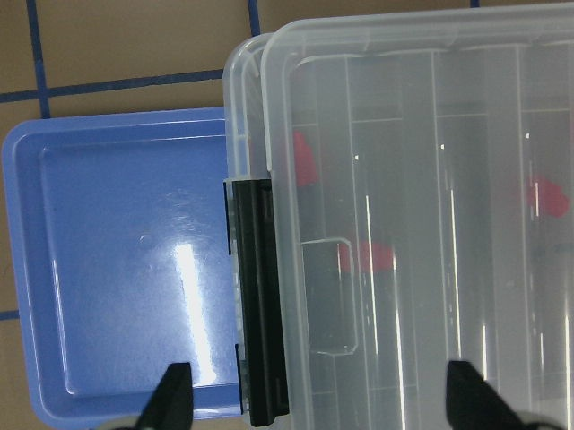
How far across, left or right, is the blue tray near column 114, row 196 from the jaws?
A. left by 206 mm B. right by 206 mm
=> A
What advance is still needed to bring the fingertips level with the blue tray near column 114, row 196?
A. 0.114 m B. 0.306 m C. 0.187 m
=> B
